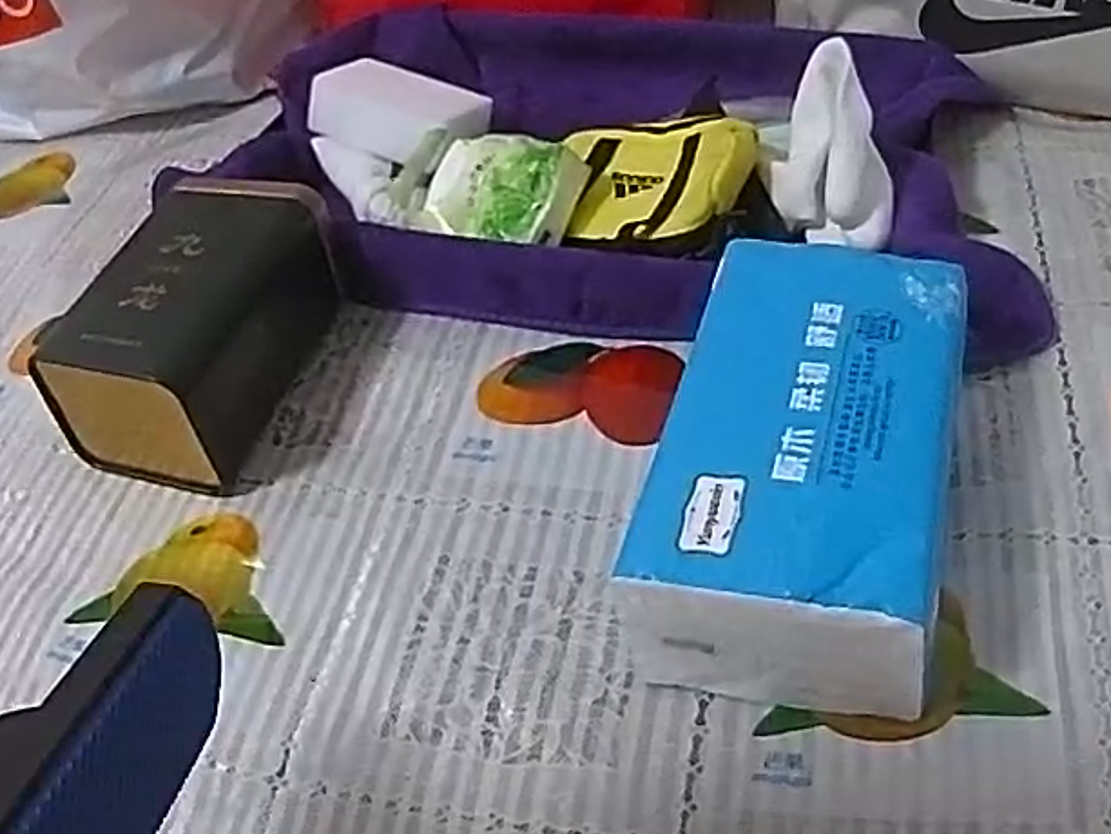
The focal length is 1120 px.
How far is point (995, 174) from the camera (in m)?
0.53
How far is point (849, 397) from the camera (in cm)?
34.0
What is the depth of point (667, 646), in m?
0.31
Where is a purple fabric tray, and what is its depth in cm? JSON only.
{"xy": [557, 75], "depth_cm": 62.1}
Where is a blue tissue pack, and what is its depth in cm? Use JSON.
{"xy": [778, 566], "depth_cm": 29.5}
